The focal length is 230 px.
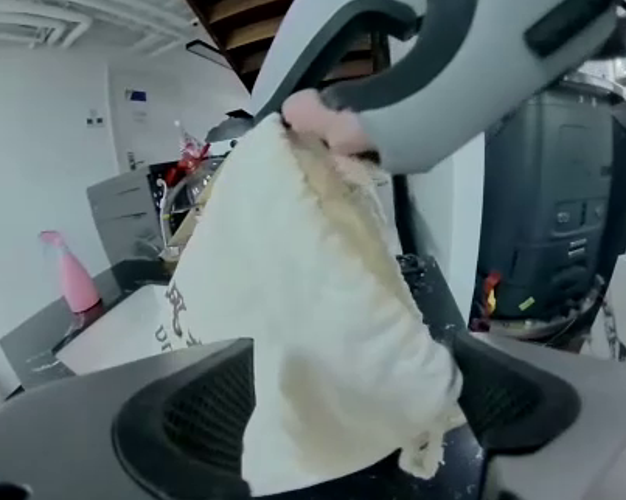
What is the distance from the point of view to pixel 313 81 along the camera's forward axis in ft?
0.37

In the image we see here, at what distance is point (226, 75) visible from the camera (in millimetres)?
2808

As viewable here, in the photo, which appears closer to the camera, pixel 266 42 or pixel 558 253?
pixel 558 253

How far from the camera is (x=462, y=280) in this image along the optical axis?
681mm

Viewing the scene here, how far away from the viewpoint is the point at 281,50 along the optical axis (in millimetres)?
102

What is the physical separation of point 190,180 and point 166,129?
254.0 cm

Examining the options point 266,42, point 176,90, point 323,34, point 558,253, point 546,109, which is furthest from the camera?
point 176,90

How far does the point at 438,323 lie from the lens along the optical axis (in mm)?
293

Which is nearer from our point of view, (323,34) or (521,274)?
(323,34)

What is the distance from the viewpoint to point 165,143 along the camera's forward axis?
2.56 meters

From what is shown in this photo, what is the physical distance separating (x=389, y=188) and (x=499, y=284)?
2.072 ft

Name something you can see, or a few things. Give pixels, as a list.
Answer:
- bag (316, 303)

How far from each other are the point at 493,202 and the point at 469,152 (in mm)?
273

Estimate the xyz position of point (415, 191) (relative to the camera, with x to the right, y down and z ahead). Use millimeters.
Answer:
(617, -353, 1296)

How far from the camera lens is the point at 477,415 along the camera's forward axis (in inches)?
1.89

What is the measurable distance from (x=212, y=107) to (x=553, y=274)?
12.897 ft

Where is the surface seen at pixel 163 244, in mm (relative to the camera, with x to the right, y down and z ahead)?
(-561, -12, 833)

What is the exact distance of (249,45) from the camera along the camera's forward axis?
1.53 meters
